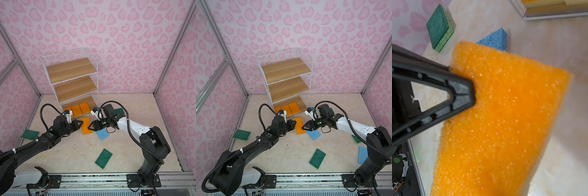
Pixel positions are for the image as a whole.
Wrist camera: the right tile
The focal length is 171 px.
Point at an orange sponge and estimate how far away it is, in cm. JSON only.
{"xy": [500, 129], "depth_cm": 9.8}
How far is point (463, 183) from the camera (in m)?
0.114
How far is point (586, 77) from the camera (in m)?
0.208
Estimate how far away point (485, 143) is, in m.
0.104
